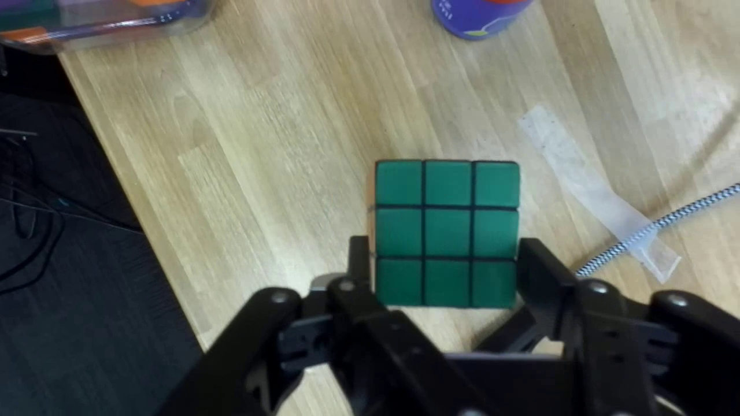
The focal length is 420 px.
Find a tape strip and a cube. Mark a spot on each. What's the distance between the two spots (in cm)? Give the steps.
Tape strip: pixel (540, 125), depth ≈ 24.5 cm
Cube: pixel (443, 221), depth ≈ 16.1 cm
Offset in the image plane ≈ 8.9 cm
Depth offset = 24.5 − 16.1 = 8.4 cm
Straight-line distance = √(offset in the image plane² + depth offset²) = √(8.9² + 8.4²) = 12.2 cm
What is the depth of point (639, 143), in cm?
24.6
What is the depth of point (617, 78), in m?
0.241
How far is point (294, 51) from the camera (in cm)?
23.8
